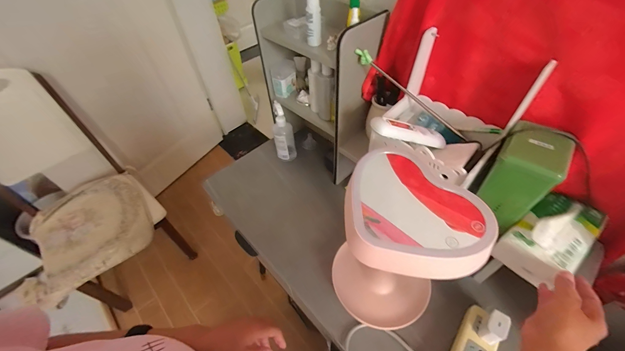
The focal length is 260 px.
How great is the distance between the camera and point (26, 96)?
3.134 feet

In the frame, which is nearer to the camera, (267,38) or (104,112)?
(267,38)

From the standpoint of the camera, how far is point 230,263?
1.52 metres

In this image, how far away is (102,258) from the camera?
0.99 meters

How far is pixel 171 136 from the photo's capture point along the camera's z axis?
160.7 cm

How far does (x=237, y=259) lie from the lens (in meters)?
1.52

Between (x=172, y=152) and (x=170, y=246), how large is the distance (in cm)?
58.0

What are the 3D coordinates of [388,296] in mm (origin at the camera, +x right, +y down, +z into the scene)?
(149, 236, 517)

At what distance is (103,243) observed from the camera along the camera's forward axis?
1.02 m

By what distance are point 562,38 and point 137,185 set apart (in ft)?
4.78

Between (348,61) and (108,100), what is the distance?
136.4 cm

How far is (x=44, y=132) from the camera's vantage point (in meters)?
1.04

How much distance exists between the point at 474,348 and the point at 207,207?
163.9 centimetres

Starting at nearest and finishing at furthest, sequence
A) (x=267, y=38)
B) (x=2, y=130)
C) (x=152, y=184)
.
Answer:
(x=267, y=38) → (x=2, y=130) → (x=152, y=184)

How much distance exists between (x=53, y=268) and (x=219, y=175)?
78.9 cm

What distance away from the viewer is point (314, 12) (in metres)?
0.49

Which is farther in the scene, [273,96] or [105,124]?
[105,124]

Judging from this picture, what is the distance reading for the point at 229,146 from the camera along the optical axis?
2.06 metres

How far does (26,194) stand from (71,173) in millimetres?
515

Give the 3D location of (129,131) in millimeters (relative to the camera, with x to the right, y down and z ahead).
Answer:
(-993, -240, 1434)

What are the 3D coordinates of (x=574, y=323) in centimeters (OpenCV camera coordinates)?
(28.0, 15.9, 28.3)

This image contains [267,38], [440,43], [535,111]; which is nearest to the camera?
[535,111]

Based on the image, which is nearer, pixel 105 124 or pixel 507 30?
pixel 507 30
